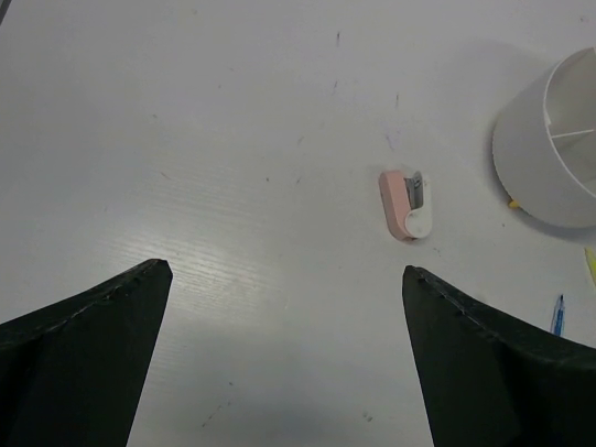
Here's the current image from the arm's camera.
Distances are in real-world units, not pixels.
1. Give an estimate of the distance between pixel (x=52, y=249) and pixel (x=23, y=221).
It's about 3.2 cm.
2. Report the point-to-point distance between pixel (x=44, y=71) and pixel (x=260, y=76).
18.9 cm
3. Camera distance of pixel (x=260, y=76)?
Estimated at 40.9 cm.
